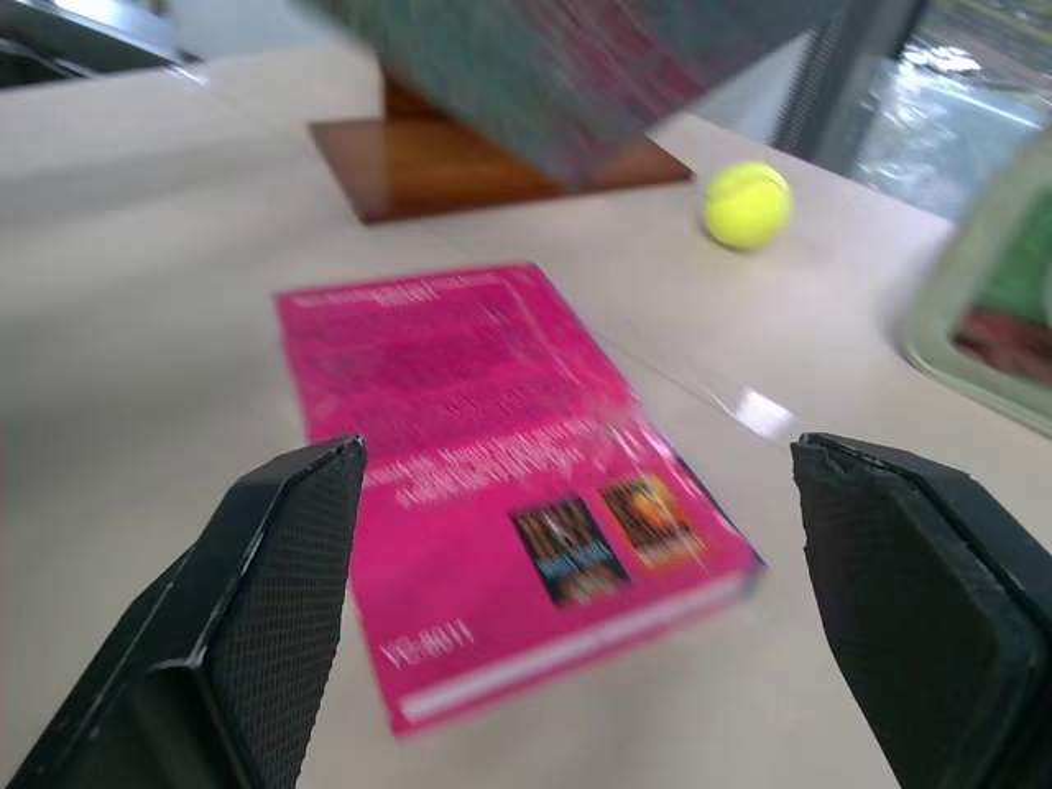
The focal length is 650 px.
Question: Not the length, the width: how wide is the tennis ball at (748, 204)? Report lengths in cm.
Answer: 6.1cm.

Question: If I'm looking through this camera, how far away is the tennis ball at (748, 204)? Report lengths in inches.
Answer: 17.5in.

